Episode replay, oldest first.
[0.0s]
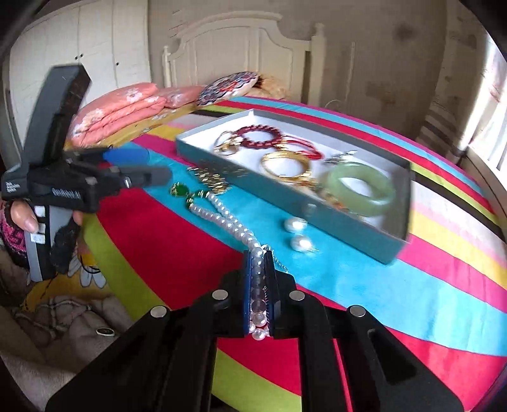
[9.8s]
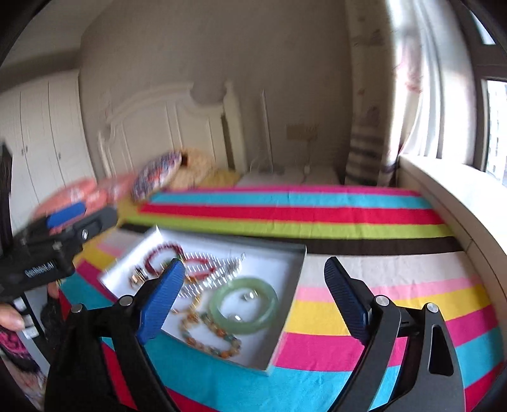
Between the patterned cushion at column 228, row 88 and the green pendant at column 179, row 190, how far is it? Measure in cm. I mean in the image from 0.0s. 85.8
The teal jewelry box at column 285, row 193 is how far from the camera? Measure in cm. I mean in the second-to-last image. 16.7
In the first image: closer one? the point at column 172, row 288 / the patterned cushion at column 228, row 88 point at column 172, row 288
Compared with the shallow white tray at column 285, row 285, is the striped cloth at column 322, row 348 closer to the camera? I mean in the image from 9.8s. yes
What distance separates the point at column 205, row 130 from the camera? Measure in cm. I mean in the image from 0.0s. 28.0
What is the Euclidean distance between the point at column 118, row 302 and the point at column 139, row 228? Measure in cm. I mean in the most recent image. 43.5
